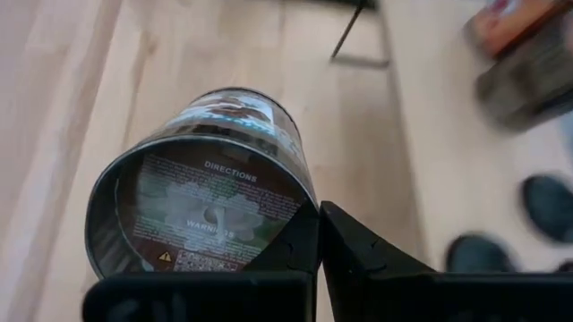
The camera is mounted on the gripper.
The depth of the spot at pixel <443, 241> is 24.0 centimetres.
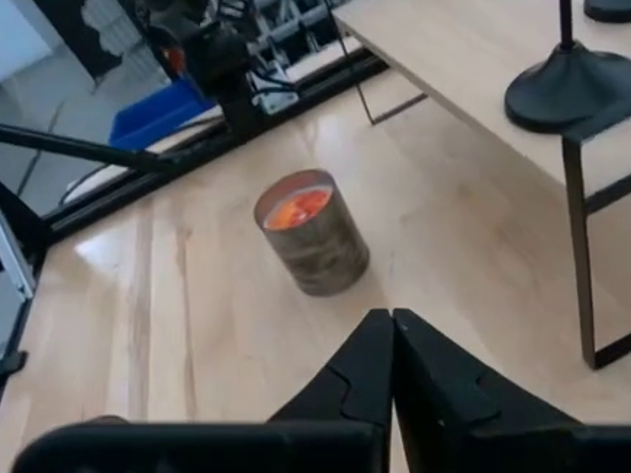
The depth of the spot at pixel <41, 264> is 70.8 centimetres.
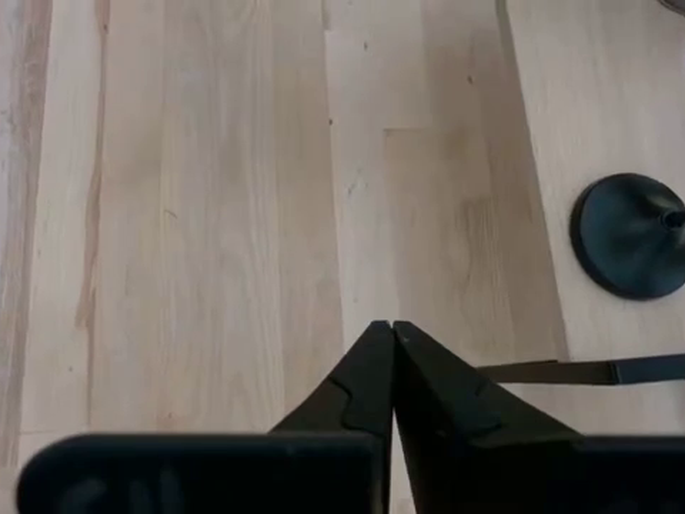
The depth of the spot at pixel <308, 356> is 35.9 centimetres.
